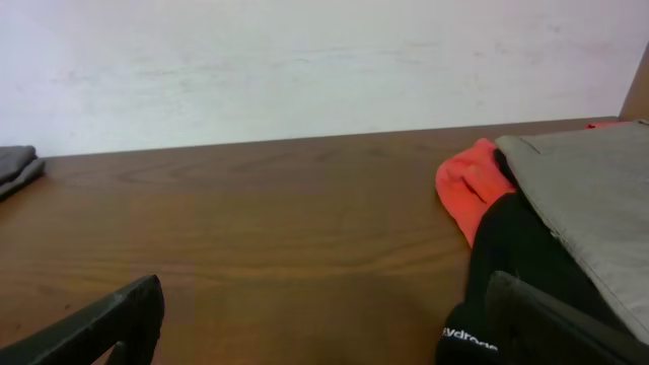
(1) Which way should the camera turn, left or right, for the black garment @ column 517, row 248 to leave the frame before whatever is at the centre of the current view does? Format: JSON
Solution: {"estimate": "left"}
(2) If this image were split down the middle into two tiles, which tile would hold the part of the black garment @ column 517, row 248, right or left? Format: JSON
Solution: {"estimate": "right"}
